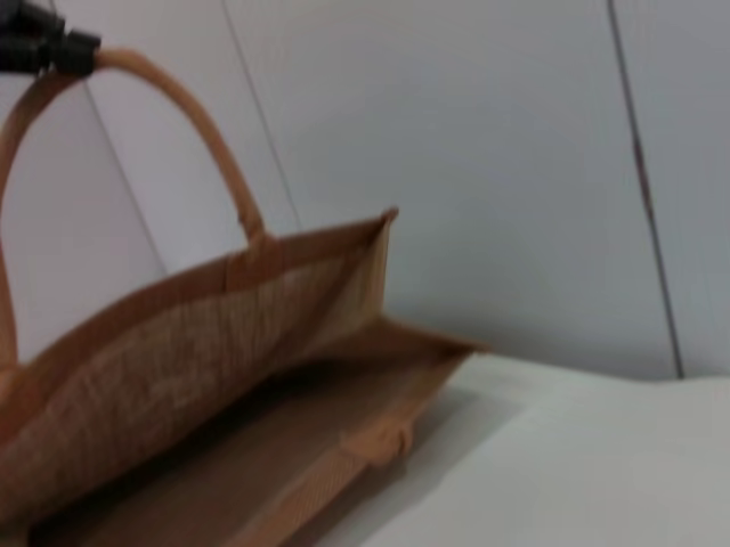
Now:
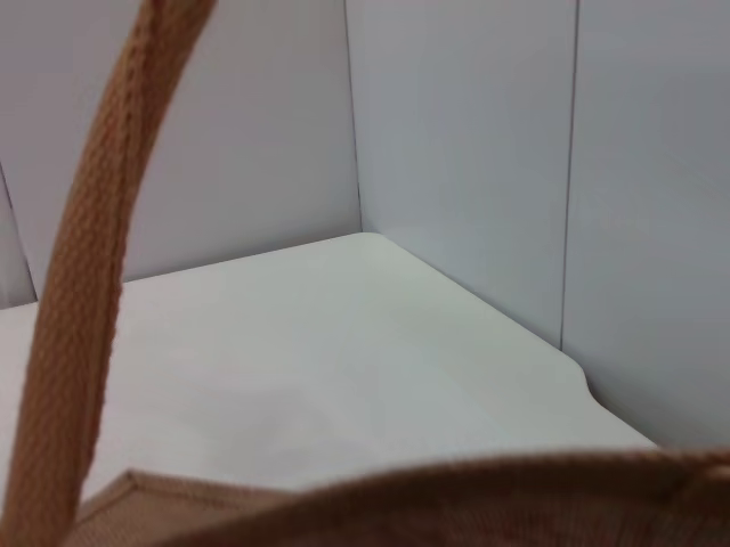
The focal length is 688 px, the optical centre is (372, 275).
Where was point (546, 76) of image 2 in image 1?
[252, 133]
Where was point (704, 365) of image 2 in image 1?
[397, 279]
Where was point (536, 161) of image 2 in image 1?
[267, 191]
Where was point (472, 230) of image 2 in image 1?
hidden
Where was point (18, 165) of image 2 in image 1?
out of view
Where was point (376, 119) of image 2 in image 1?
[154, 203]
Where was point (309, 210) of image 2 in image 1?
[120, 293]
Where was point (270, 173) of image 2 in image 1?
[77, 271]
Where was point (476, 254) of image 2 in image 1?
hidden
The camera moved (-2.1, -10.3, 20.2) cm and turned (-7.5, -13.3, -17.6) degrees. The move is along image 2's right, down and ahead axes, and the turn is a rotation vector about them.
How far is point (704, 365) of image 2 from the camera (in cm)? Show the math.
Match in image 1: (397, 279)
Lens distortion: small
Without the rotation = (397, 279) rotated by (7.5, 13.3, 17.6) degrees = (571, 221)
Parallax in y = 221 - 365 = -144 px
Pixels from centre = 221 - 275 = -54 px
Depth = (focal length × move down - pixels from centre × move ahead) / parallax = (688 × (-10.3) - (-54) × 20.2) / (-144) = (-7086.4 - (-1090.8)) / (-144) = -5995.6 / (-144) = 41.6 cm
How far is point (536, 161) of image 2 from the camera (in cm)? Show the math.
Match in image 1: (267, 191)
Lens distortion: small
Without the rotation = (267, 191) rotated by (7.5, 13.3, 17.6) degrees = (470, 95)
Parallax in x = 470 - 536 = -66 px
Pixels from centre = 470 - 372 = 98 px
Depth = (focal length × move right - pixels from centre × move ahead) / parallax = (688 × (-2.1) - 98 × 20.2) / (-66) = (-1444.8 - 1979.6) / (-66) = -3424.4 / (-66) = 51.9 cm
